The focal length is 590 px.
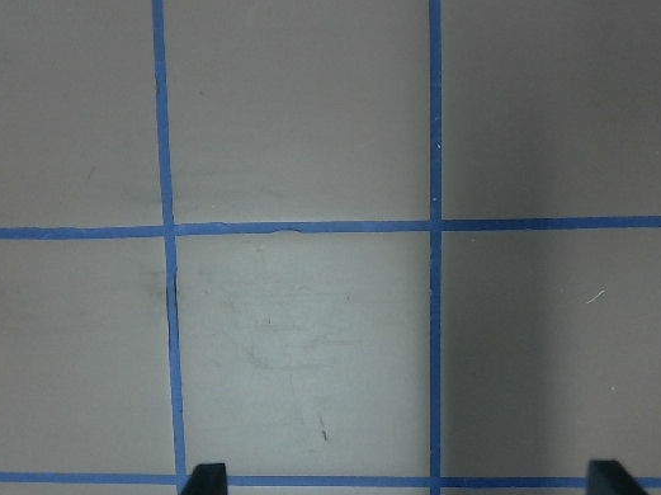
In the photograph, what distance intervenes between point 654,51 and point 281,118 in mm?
324

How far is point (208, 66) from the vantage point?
1.728ft

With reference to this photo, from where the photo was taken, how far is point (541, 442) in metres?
0.526

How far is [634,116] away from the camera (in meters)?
0.494

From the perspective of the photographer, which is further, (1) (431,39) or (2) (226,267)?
(2) (226,267)

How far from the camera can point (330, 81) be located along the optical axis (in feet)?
1.697

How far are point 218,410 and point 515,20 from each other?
43.8 cm

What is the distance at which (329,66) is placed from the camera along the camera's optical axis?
1.694 feet

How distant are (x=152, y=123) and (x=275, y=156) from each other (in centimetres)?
11.4

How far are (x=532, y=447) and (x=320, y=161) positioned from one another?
1.064 ft

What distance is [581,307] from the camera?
512mm

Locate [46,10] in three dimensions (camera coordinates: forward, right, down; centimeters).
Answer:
(53.7, -25.1, -21.0)

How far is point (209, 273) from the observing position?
0.543 m

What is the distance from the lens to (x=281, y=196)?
1.740 ft

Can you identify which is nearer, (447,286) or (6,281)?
(447,286)

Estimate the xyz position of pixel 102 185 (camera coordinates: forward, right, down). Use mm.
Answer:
(546, -207, -56)

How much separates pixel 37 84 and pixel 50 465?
358 mm

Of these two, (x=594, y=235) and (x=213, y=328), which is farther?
(x=213, y=328)

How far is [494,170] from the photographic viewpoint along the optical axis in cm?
51.0

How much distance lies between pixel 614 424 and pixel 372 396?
0.727 feet

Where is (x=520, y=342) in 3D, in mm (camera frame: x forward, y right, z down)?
(520, 172, 85)
